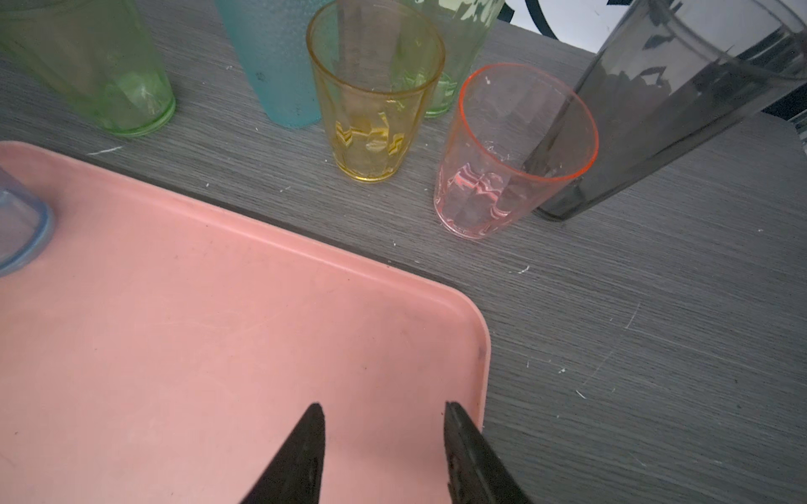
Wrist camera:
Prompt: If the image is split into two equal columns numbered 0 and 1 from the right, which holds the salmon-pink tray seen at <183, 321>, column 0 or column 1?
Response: column 1

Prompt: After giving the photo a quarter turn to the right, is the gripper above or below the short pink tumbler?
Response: above

